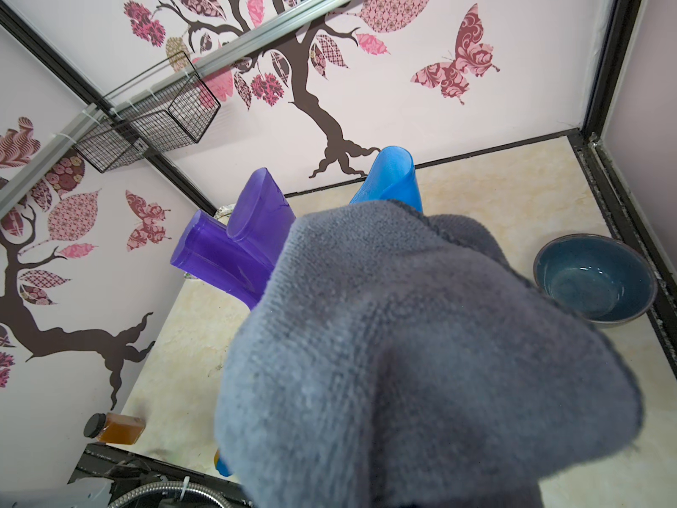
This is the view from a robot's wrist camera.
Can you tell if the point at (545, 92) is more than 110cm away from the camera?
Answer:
No
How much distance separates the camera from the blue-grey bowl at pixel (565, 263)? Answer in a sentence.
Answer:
Relative to the camera, the blue-grey bowl at pixel (565, 263) sits at a depth of 48.1cm.
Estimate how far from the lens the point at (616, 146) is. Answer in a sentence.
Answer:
From the viewpoint of this photo, the point at (616, 146) is 60.3cm away.
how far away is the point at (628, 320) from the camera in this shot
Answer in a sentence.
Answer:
The range from the camera to the point at (628, 320) is 38.0cm.
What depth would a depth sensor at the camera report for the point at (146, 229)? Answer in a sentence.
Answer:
By my estimate, the point at (146, 229) is 93.8cm from the camera.
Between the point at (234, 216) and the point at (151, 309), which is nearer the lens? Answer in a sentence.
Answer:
Depth-wise, of the point at (151, 309) and the point at (234, 216), the nearer is the point at (234, 216).
